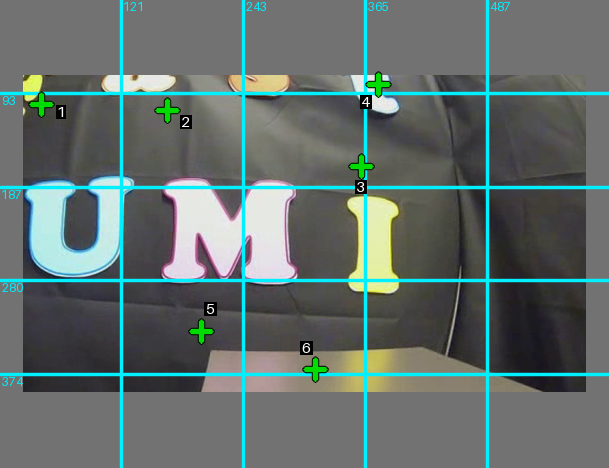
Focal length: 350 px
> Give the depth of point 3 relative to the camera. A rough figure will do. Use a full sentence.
The distance from the camera to point 3 is 1.05 m.
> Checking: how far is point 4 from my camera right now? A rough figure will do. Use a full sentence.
The distance between the lens and point 4 is 1.12 m.
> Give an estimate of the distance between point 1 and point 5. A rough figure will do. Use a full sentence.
Taking depth into account, point 1 and point 5 are 0.99 m apart.
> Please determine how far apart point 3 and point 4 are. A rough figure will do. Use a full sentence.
Point 4 lies at a distance from point 3 of about 0.39 m.
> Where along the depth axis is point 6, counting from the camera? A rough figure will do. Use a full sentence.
The distance between the lens and point 6 is 0.46 m.
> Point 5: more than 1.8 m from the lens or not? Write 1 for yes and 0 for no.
0
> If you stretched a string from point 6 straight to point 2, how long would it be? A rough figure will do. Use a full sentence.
The Euclidean distance from point 6 to point 2 measures 0.91 m.
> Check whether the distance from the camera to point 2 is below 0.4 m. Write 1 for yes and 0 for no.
0
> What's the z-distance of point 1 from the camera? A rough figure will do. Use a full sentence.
The distance between the lens and point 1 is 0.86 m.
